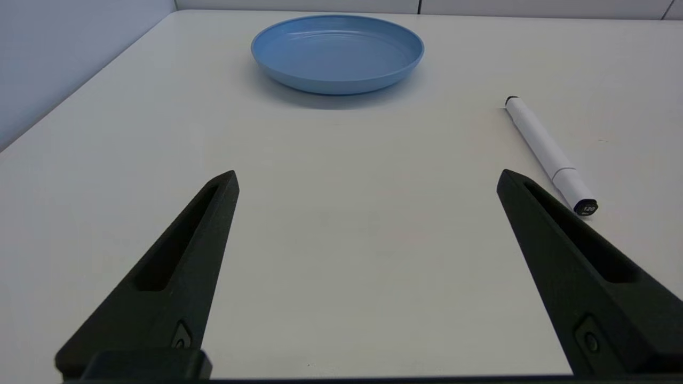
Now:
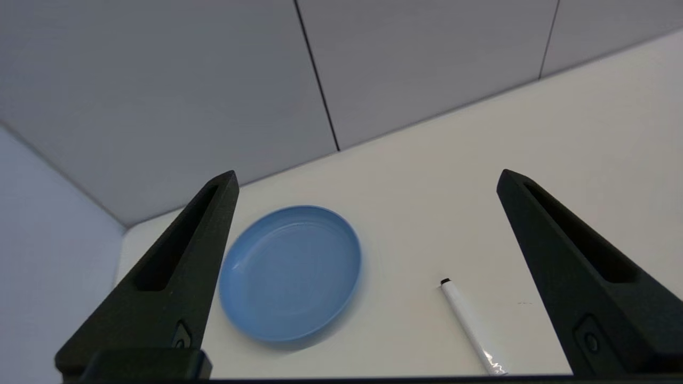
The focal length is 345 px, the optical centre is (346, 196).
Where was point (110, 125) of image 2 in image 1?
out of view
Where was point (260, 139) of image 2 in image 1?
out of view
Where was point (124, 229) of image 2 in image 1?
[174, 9]
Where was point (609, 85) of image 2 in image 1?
out of view
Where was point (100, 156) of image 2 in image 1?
out of view
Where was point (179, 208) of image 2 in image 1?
[235, 11]
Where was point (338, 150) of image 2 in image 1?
[417, 15]
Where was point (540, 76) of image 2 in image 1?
[663, 16]
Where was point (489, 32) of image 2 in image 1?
out of view
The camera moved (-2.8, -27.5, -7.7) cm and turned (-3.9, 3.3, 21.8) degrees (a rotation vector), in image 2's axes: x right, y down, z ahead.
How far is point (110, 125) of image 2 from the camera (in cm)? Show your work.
Same point in image 1: out of view, so can't triangulate
Depth ≈ 48.5 cm
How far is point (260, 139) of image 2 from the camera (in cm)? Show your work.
Same point in image 1: out of view, so can't triangulate
Depth ≈ 57.1 cm
